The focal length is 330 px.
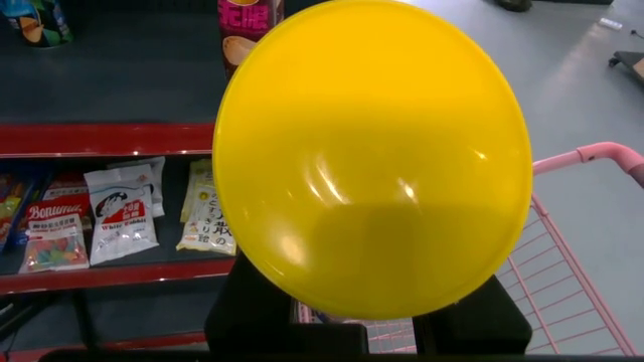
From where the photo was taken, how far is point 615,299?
1328mm

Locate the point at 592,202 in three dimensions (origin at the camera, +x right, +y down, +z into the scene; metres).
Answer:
(1.312, 0.060, 1.580)

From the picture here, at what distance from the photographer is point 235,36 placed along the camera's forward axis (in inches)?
14.15

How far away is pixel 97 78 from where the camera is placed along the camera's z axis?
46.2 cm

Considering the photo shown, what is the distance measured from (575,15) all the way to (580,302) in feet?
8.924

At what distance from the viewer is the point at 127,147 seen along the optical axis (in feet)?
1.389

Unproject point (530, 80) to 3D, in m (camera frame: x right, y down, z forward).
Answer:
(1.422, -0.726, 2.194)

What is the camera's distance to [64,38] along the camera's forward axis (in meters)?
0.501

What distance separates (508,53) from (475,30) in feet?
1.069

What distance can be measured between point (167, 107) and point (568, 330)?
1512 millimetres

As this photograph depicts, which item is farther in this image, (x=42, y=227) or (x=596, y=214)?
(x=596, y=214)

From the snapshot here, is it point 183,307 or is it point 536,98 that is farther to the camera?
point 536,98

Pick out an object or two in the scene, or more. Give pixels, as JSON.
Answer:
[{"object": "yellow-lidded can", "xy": [372, 150]}]

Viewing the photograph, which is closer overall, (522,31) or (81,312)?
(81,312)

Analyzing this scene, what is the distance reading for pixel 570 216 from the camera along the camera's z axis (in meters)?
1.526

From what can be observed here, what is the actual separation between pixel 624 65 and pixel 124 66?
3229 millimetres

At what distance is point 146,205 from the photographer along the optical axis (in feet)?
2.508

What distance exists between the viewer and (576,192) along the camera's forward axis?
160.1 cm
